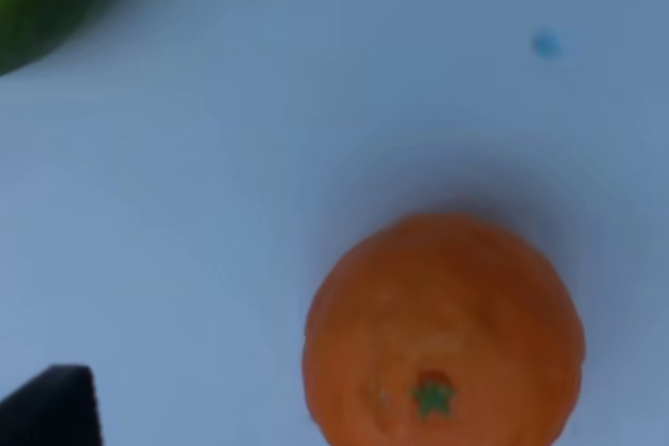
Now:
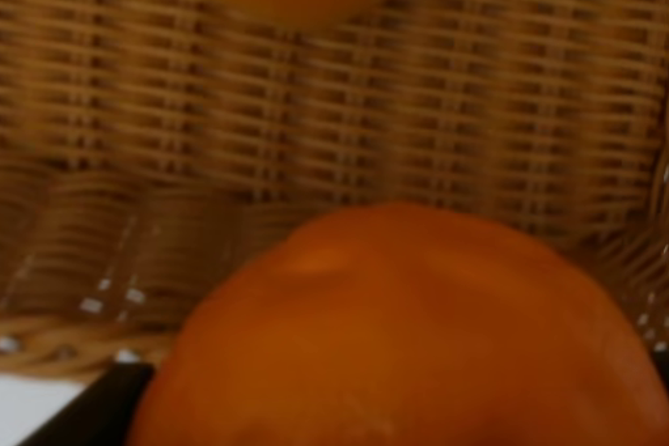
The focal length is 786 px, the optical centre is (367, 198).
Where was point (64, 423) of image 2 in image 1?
on the gripper
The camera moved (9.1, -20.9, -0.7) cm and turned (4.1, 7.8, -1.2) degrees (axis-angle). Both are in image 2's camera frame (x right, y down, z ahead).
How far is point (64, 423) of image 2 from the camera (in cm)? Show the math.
Same point in image 1: it moves with the camera, so can't triangulate
Depth by eye ≈ 10.2 cm
